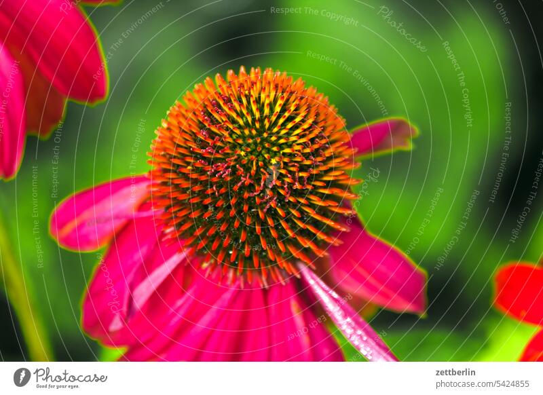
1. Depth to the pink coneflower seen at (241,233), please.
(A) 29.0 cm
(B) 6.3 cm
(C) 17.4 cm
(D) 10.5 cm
(D) 10.5 cm
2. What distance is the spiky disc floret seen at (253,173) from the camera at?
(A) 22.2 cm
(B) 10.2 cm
(B) 10.2 cm
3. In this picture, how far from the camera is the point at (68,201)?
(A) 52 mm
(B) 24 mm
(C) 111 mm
(C) 111 mm
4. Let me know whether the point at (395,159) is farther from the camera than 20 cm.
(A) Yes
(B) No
(B) No
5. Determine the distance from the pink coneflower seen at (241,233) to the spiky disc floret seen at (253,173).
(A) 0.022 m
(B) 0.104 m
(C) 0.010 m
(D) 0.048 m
(C) 0.010 m
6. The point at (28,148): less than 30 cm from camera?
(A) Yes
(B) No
(A) Yes
